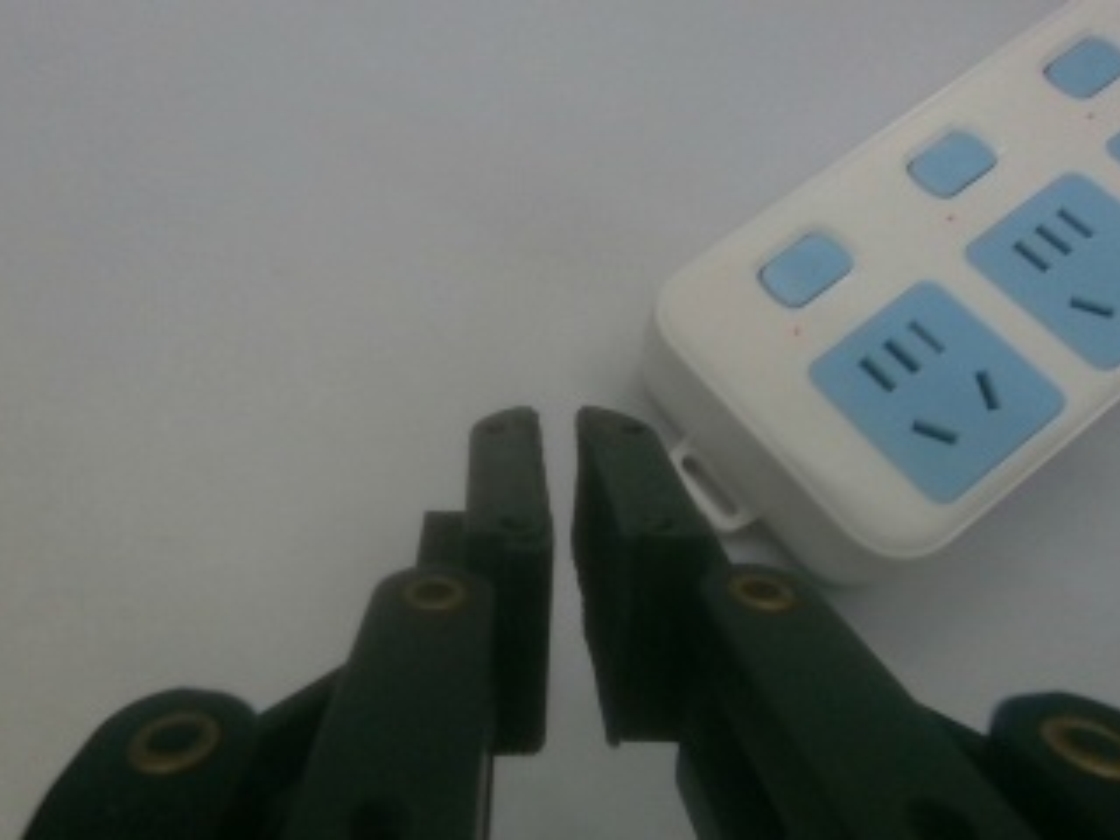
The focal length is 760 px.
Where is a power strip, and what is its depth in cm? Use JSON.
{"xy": [953, 334], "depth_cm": 14.4}
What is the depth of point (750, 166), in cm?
19.7
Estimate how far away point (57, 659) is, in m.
0.161
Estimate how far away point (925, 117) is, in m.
0.164
